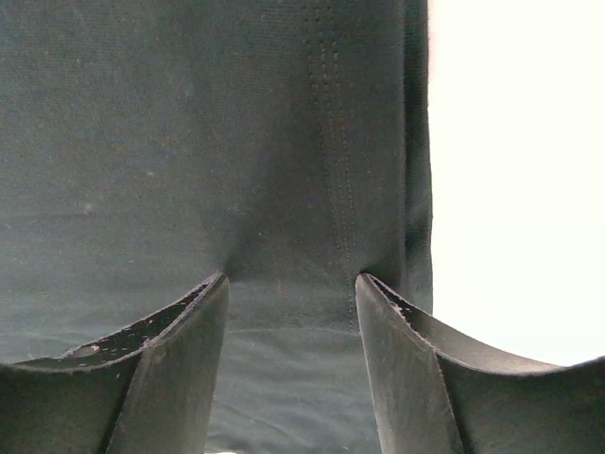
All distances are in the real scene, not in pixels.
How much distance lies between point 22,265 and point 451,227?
0.606 feet

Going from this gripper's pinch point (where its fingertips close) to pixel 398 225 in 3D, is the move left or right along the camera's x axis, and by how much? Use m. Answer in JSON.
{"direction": "right", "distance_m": 0.038}

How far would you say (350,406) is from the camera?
0.21 meters

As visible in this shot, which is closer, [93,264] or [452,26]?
[452,26]

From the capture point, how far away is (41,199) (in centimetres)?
14.1

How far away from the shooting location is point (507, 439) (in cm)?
5.1

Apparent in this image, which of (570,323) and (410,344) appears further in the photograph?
(570,323)

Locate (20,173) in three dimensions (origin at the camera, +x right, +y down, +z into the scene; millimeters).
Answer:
(-104, -21, 134)

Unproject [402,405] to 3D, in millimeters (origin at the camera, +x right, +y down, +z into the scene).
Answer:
(24, 42, 89)

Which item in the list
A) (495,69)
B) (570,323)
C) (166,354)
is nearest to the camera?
(166,354)

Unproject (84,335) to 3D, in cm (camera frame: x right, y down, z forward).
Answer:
(-11.7, 5.6, 19.6)

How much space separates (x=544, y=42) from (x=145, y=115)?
11.4cm

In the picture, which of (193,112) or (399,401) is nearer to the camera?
(399,401)

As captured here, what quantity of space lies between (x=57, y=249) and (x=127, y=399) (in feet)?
0.41

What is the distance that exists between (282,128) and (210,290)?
56mm

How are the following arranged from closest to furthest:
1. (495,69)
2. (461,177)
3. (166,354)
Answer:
(166,354) → (495,69) → (461,177)

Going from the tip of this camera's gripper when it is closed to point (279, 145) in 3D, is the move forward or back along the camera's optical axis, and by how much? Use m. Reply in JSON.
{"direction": "back", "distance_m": 0.032}

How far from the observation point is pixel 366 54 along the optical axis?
0.10 metres

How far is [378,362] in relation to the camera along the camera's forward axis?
0.379ft

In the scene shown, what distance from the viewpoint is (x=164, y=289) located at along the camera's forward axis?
16.7cm

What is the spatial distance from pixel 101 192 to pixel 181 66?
0.198ft

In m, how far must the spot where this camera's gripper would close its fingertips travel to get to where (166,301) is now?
0.07

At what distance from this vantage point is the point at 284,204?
132 millimetres

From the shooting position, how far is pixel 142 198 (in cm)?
13.6

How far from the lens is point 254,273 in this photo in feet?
0.51

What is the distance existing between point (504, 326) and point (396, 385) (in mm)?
92

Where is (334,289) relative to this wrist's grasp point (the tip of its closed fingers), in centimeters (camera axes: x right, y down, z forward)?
(1.7, 0.5, 0.7)
